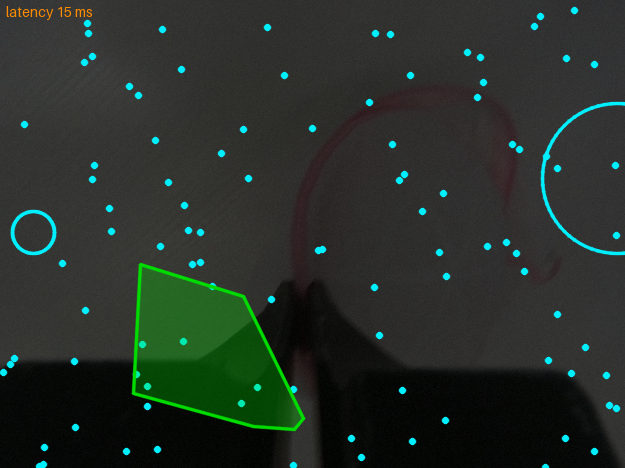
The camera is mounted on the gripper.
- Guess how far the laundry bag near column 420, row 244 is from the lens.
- The depth is 0.24 metres.
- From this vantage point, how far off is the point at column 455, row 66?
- 0.24 metres from the camera.
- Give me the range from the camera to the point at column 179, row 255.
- Roughly 0.23 metres.
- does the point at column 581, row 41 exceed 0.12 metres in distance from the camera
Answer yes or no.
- yes
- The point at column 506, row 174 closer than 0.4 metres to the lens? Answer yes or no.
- yes
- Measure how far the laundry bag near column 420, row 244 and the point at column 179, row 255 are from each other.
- roughly 0.15 metres
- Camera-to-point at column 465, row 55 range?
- It's about 0.24 metres away.
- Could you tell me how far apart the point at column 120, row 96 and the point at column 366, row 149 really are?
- The distance is about 0.15 metres.
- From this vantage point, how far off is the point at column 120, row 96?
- It's about 0.22 metres away.
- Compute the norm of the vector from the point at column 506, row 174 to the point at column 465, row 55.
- 0.08 metres
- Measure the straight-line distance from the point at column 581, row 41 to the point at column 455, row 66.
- They're about 0.09 metres apart.
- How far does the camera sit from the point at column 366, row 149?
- Somewhere near 0.23 metres.
